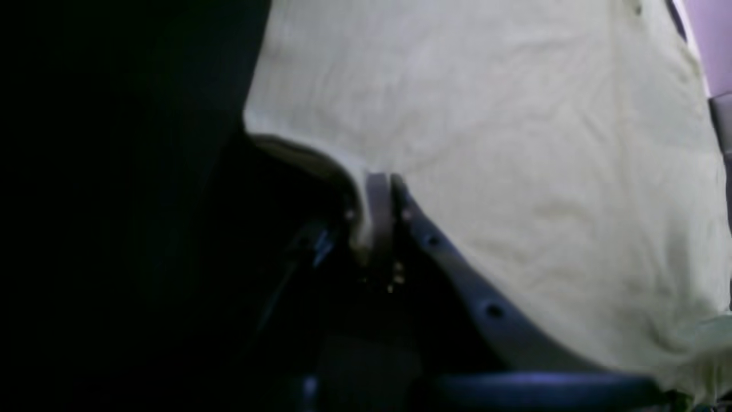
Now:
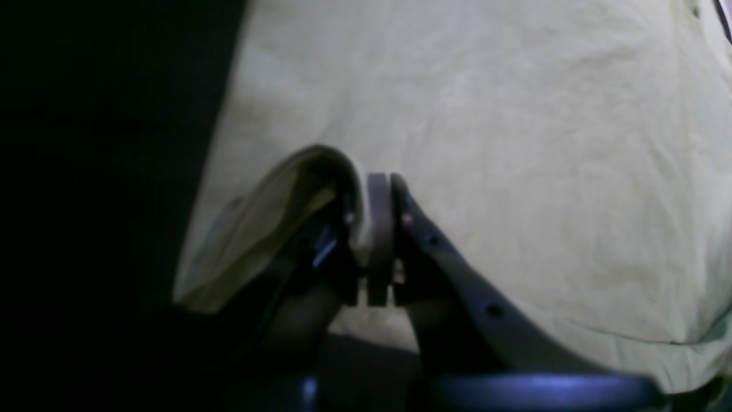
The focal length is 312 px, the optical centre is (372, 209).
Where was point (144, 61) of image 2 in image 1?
[210, 18]
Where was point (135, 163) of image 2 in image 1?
[203, 80]
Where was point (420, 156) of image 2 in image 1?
[397, 99]
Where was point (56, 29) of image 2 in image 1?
out of view
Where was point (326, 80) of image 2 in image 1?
[330, 42]
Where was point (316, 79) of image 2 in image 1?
[323, 40]
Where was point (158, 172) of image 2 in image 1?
[217, 87]
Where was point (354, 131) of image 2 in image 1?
[349, 77]
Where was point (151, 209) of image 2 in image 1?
[212, 109]
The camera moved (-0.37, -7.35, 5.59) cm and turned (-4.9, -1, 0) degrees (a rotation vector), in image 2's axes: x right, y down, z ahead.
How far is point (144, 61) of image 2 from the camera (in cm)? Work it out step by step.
In image 1: (210, 18)
Lens distortion: small
Corrected for the turn = (210, 18) rotated by (4.9, 1, 0) degrees = (208, -19)
Shift in y = -19 − 61 = -80 px
Pixels from centre = -19 − 209 = -228 px
Depth = (focal length × move down − pixels from centre × move ahead) ÷ shift = (312 × (-7.35) − (-228) × 5.59) ÷ (-80) = (-2293.2 − (-1274.52)) ÷ (-80) = -1018.68 ÷ (-80) = 12.7 cm
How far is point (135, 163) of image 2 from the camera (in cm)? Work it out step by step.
In image 1: (203, 80)
Lens distortion: small
Corrected for the turn = (203, 80) rotated by (4.9, 1, 0) degrees = (203, 49)
Shift in y = 49 − 163 = -114 px
Pixels from centre = 49 − 209 = -160 px
Depth = (focal length × move down − pixels from centre × move ahead) ÷ shift = (312 × (-7.35) − (-160) × 5.59) ÷ (-114) = (-2293.2 − (-894.4)) ÷ (-114) = -1398.8 ÷ (-114) = 12.3 cm
